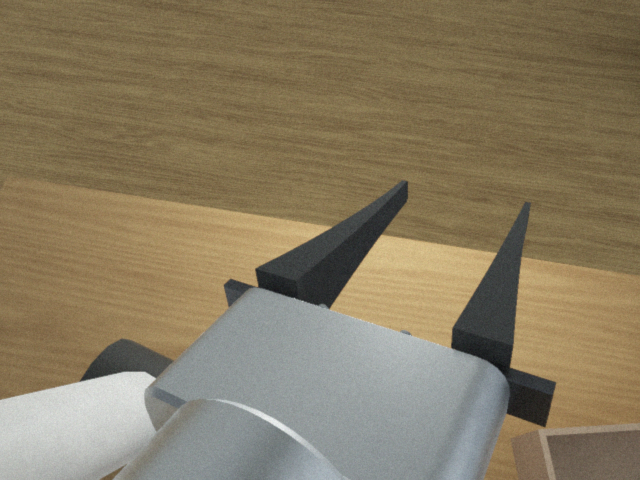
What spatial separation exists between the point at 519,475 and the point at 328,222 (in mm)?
976

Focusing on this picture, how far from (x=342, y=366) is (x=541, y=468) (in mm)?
365

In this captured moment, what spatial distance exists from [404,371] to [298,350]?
37 millimetres

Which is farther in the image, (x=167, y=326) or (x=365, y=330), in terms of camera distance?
(x=167, y=326)

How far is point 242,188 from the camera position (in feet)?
4.833

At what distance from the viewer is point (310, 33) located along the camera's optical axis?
1.732m

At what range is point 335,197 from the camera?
57.46 inches

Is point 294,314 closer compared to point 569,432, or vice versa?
point 294,314

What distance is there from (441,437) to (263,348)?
6.7cm

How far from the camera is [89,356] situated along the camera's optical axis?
1.834 feet

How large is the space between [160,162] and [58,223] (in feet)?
3.010

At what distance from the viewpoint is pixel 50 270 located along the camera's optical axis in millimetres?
602

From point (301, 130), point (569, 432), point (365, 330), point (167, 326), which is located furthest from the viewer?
point (301, 130)

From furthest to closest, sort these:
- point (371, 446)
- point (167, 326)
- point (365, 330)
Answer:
point (167, 326) → point (365, 330) → point (371, 446)

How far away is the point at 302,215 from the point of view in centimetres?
143.5

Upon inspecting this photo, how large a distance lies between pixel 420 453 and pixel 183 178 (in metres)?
1.422

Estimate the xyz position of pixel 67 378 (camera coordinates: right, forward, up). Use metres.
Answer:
(-0.261, 0.549, -0.143)

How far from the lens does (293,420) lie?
0.521 feet

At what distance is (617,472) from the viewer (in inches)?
19.89

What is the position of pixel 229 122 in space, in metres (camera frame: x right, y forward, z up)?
(-0.268, 1.574, 0.348)

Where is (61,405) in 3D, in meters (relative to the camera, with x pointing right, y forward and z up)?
(-0.127, 0.262, -0.082)

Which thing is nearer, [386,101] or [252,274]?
[252,274]

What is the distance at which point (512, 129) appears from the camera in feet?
5.114
